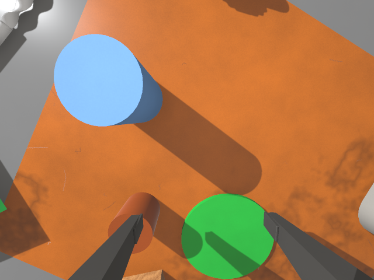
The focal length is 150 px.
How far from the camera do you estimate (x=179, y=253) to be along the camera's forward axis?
0.150 metres

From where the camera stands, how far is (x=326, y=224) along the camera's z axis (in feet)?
0.479

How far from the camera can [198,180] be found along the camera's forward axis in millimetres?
139

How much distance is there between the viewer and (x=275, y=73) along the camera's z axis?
4.99 inches

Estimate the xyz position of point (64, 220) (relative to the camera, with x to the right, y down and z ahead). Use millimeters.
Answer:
(-115, 76, 144)

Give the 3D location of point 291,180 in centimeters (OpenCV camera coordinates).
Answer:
(9.5, 3.7, 14.0)

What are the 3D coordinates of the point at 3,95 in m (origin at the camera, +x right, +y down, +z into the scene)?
(-0.153, -0.037, 0.129)

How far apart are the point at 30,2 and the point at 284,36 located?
0.649 ft

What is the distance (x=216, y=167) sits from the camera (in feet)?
0.452

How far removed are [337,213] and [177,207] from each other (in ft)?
0.490

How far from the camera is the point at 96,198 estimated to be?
5.57 inches

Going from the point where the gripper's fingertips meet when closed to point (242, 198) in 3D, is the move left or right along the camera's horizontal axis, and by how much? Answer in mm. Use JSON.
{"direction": "right", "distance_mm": 39}

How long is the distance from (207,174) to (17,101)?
0.173 metres

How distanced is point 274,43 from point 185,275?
226mm

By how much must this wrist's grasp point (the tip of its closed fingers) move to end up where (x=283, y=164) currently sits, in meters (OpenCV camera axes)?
(0.076, -0.030, 0.036)

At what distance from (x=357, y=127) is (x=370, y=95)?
0.028 m

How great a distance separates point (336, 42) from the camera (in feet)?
0.405

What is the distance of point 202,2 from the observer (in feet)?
0.391

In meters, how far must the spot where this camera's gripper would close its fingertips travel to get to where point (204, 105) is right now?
0.086

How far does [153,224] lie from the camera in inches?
4.56

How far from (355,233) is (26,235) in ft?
1.027
